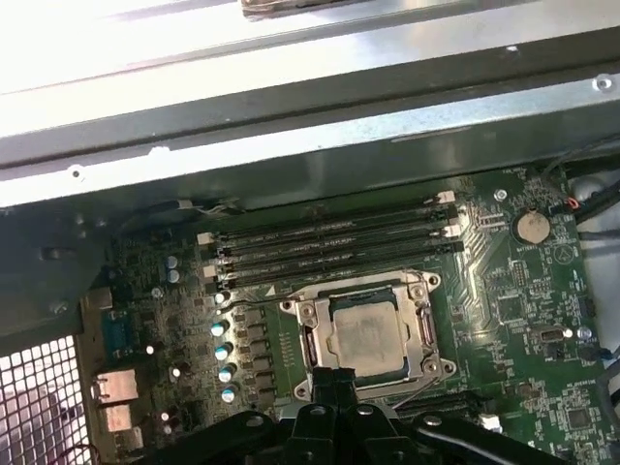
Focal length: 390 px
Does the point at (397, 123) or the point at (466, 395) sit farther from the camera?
point at (466, 395)
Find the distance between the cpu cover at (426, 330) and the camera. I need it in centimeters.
23.6
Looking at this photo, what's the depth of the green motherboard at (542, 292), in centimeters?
24.1
